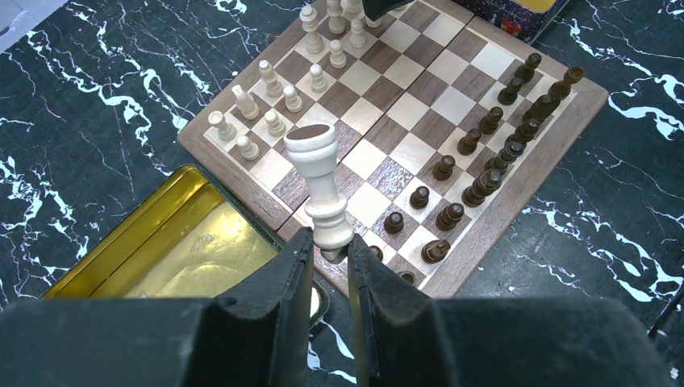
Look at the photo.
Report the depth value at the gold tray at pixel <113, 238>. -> around 11.5 inches
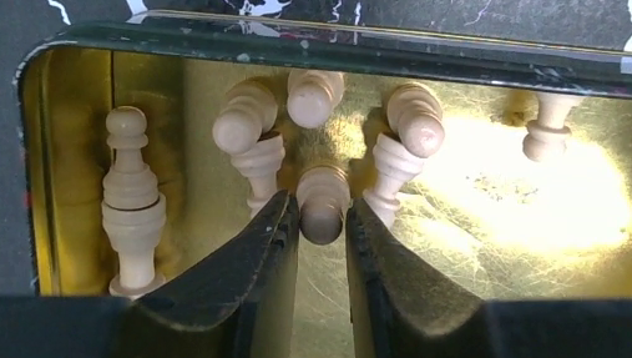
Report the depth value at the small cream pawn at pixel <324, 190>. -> around 6.0 inches
